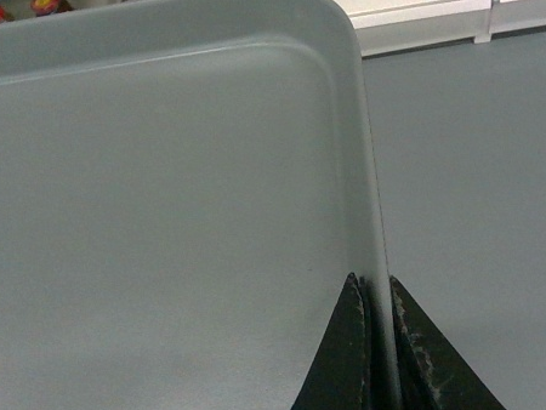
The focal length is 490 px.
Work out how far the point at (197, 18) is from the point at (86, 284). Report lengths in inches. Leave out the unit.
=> 3.1
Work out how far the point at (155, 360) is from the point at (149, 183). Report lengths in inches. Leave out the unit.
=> 1.9
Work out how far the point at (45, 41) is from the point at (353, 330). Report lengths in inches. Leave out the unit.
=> 5.1
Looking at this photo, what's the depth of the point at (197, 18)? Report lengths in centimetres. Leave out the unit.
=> 14.1
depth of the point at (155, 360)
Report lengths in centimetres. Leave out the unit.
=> 11.0
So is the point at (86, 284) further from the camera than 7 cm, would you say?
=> Yes
